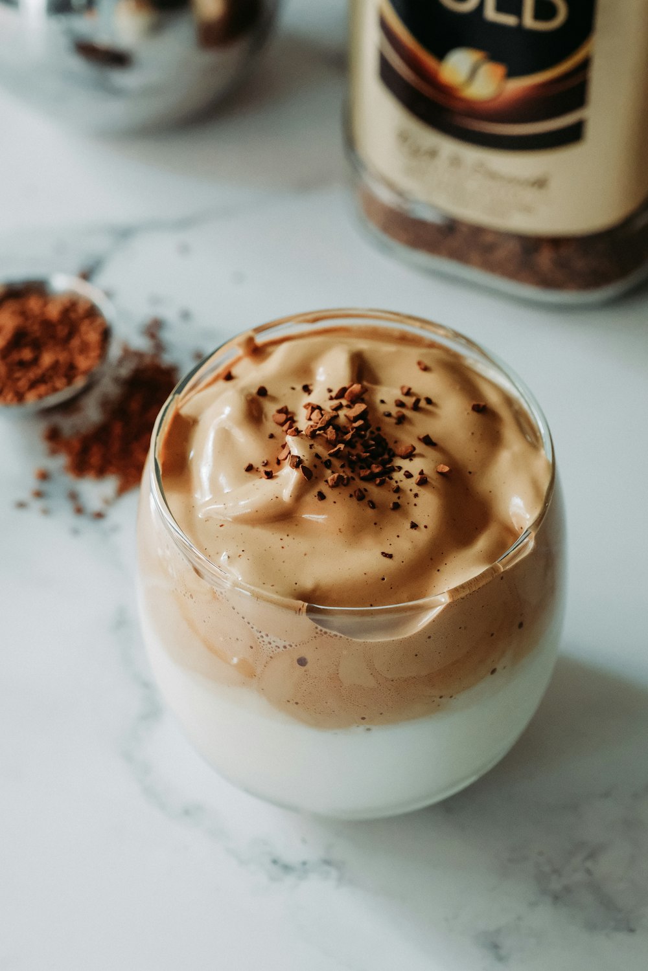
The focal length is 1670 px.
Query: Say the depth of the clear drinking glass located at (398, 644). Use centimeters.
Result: About 32 cm.
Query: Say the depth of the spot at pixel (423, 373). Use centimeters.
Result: About 37 cm.
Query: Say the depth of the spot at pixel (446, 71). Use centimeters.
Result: About 46 cm.
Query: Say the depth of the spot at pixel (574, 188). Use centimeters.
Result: About 46 cm.
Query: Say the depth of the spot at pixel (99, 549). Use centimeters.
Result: About 44 cm.
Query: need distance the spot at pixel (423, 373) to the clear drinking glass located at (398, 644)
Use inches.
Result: I'd say 3 in.
